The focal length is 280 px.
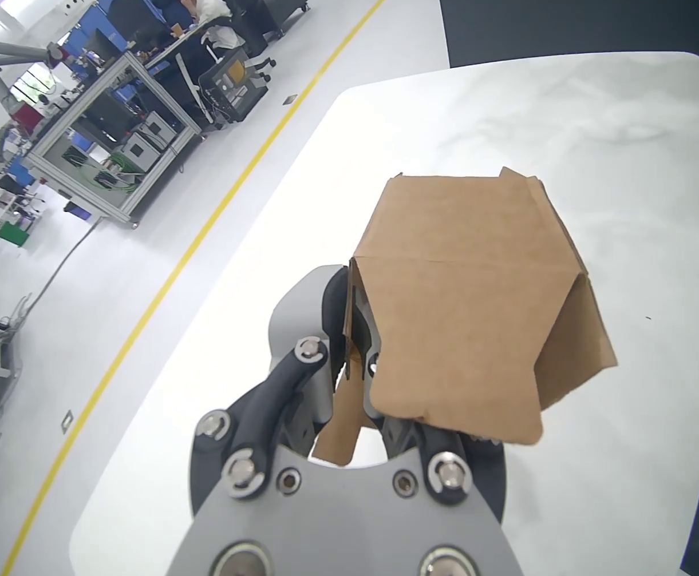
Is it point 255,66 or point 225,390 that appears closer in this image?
point 225,390

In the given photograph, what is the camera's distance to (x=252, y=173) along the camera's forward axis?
75.74 inches

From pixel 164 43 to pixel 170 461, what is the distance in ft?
10.555

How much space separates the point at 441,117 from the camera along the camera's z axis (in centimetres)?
42.6

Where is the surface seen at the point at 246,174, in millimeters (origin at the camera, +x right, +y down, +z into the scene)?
(-747, -826, 1958)

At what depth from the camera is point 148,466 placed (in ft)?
1.172

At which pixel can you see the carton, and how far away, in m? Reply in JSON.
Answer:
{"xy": [464, 307], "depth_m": 0.083}

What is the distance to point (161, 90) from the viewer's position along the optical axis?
2257 mm

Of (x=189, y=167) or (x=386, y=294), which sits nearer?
(x=386, y=294)

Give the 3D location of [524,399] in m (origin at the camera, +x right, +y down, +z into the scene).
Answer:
(0.044, 0.028, 0.067)

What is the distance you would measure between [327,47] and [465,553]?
133.80 inches

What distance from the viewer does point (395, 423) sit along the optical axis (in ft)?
0.252

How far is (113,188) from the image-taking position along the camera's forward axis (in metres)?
2.214

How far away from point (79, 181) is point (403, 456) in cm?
305.0

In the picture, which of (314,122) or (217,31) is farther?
(217,31)

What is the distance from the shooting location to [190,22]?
7.326 feet

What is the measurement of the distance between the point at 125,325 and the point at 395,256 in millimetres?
2257

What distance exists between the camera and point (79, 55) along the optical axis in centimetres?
222.7
